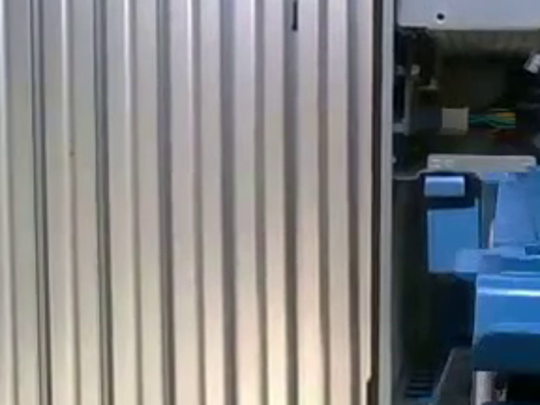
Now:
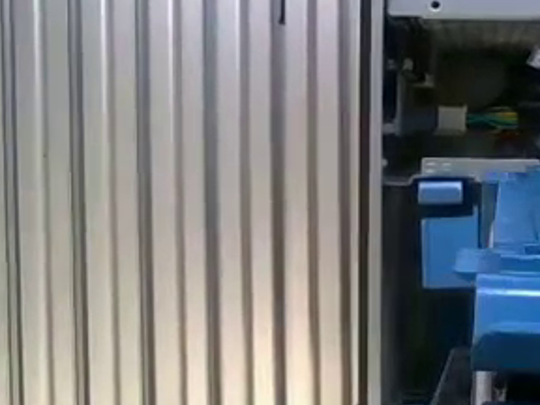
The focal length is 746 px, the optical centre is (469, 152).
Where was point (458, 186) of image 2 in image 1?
[460, 180]
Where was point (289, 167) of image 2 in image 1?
[301, 165]
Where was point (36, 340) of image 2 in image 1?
[64, 327]
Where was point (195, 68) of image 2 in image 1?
[213, 72]
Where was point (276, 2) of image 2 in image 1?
[289, 10]
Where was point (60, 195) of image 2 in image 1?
[87, 191]
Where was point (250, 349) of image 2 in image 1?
[264, 335]
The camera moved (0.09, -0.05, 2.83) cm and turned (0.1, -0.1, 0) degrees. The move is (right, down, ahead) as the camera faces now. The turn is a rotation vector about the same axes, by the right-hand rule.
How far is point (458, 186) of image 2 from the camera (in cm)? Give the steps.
Match in image 1: (460, 180)
Lens distortion: small
Without the rotation = (460, 180) rotated by (-0.1, 0.1, 0) degrees = (461, 181)
Parallax in y = 181 − 186 = -5 px, too small to triangulate
Depth by eye ≈ 26.9 cm
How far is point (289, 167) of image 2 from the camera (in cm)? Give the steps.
Match in image 1: (301, 165)
Lens distortion: small
Without the rotation = (301, 165) rotated by (-0.1, 0.1, 0) degrees = (302, 166)
Parallax in x = 302 − 289 = 13 px
Pixels from centre = 302 − 469 = -167 px
Depth = (focal length × move right − pixels from centre × move ahead) / parallax = (746 × 0.09 − (-167) × 2.83) / 13 = (67.14 − (-472.61)) / 13 = 539.75 / 13 = 41.5 cm
